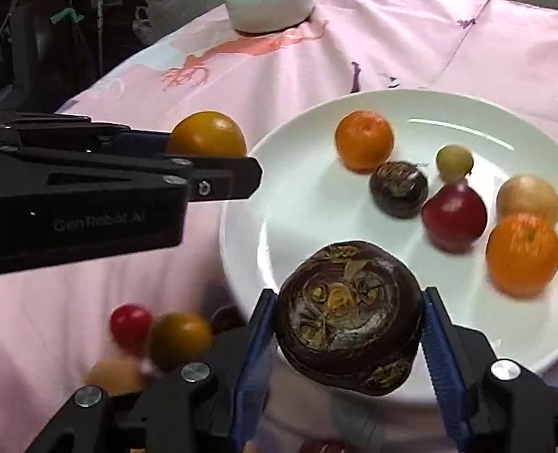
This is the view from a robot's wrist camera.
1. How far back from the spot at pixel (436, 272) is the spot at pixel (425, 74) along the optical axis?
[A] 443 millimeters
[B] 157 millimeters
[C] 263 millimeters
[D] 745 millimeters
[B]
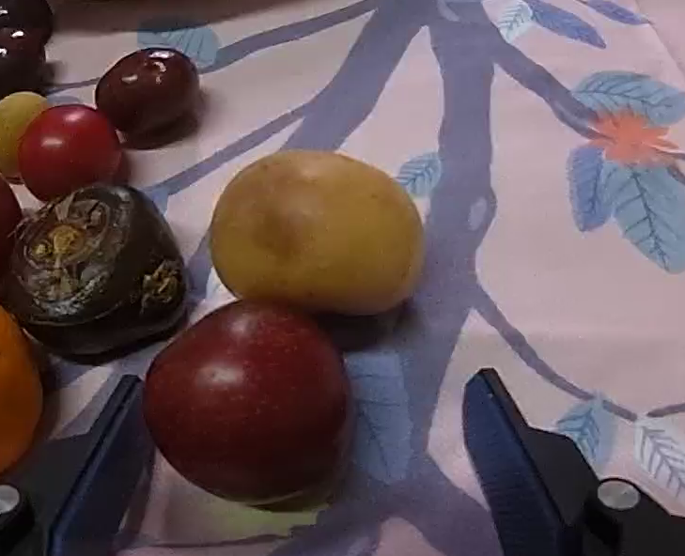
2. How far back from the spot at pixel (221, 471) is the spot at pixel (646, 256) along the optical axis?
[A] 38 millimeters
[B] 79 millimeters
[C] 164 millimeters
[A]
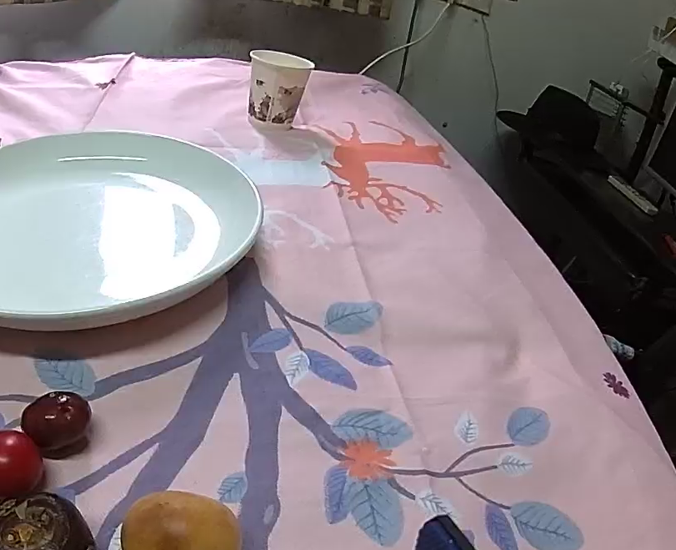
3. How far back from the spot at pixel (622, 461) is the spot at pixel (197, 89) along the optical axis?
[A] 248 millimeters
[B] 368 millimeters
[B]
